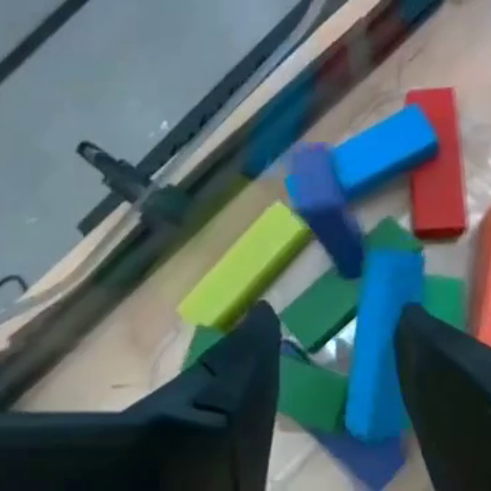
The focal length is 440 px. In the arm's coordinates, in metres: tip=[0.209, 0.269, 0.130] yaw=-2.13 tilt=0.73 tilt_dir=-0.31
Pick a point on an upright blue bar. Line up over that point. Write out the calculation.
Upright blue bar: at (379, 340)
Going straight down, the gripper lands at: (360, 360)
Error right in the image ≈ 0.008 m
Error up in the image ≈ 0.008 m
Image right, in the arm's axes = (cos(yaw), sin(yaw)) = (cos(-2.13), sin(-2.13)) = (-0.531, -0.848)
Image up, in the arm's axes = (-sin(yaw), cos(yaw)) = (0.848, -0.531)
Move = error right × image right + error up × image up = 0.008 × (-0.531, -0.848) + 0.008 × (0.848, -0.531) = (0.003, -0.011) m
Target = tip + move = (0.209, 0.269) + (0.003, -0.011) = (0.212, 0.258) m
Distance to move = √(0.003² + (-0.011)²) = 0.011 m
Lined up before moving (within 0.02 m)? 0.011 < 0.02, so yes
